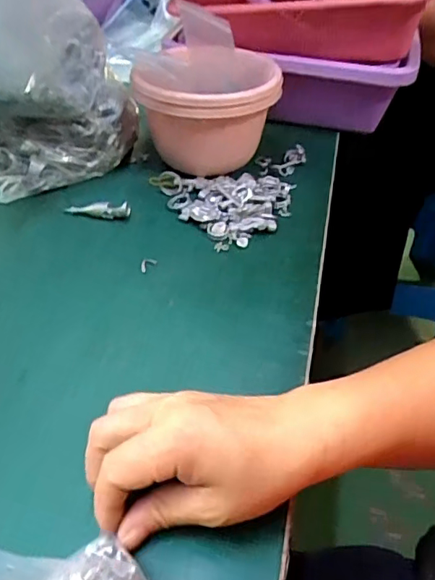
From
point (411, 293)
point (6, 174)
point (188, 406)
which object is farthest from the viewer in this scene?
point (411, 293)

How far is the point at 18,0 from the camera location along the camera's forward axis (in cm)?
40.3

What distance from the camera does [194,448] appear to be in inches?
9.58

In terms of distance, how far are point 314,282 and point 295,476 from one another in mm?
199

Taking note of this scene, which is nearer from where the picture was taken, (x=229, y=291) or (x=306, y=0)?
(x=229, y=291)

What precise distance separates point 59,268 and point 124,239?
6.3 centimetres

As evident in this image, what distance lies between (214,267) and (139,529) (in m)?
0.234

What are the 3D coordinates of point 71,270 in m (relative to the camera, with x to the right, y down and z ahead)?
(-0.127, -0.017, 0.449)

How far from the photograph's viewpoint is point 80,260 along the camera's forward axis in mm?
456

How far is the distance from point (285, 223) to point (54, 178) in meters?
0.240

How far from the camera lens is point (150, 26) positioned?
977mm

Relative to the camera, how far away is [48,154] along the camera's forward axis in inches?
20.36

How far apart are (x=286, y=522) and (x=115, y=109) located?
415 millimetres

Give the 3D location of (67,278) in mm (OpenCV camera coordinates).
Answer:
(-130, -10, 445)

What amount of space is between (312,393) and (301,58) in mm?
406

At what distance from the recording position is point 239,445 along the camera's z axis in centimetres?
24.8

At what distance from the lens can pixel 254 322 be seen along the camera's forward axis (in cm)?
40.0

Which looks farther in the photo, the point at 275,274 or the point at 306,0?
the point at 306,0

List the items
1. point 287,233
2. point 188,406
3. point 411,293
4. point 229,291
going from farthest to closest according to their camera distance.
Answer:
point 411,293 > point 287,233 > point 229,291 > point 188,406

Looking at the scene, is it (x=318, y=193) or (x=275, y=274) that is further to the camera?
(x=318, y=193)

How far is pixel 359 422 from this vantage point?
0.886 feet

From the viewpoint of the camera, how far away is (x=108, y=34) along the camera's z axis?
95.2cm

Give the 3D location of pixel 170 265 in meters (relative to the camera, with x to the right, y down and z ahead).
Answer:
(-0.040, -0.021, 0.446)
